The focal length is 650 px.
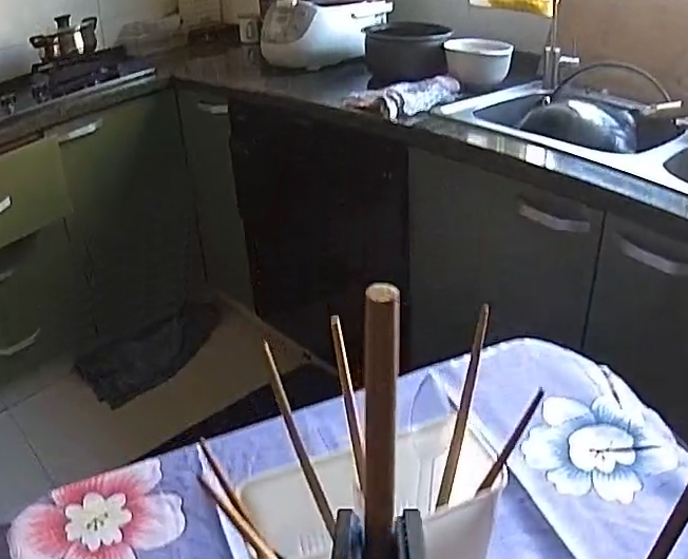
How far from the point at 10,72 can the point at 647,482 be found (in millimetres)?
2151

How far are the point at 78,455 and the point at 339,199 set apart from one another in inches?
38.01

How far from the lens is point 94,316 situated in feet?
6.10

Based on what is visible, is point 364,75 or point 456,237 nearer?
point 456,237

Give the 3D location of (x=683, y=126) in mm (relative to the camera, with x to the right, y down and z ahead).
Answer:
(663, -326, 1144)

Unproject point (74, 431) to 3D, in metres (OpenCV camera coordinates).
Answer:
(-0.761, 0.406, 1.675)

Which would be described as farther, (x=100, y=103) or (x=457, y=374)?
(x=100, y=103)

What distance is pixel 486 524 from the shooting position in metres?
0.34

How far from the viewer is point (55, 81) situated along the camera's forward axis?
1.72m

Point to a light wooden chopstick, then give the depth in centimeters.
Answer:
(378, 484), 11.3 centimeters

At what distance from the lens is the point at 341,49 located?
1536 mm

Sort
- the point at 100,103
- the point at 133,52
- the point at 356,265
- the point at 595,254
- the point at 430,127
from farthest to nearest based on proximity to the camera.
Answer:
the point at 133,52, the point at 100,103, the point at 356,265, the point at 430,127, the point at 595,254

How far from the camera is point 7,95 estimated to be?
1707mm

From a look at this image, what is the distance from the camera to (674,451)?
0.54m

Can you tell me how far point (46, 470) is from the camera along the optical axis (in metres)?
1.55

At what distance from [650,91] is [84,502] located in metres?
1.24

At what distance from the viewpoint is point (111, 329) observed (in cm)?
191.8

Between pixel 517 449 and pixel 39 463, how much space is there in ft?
4.76
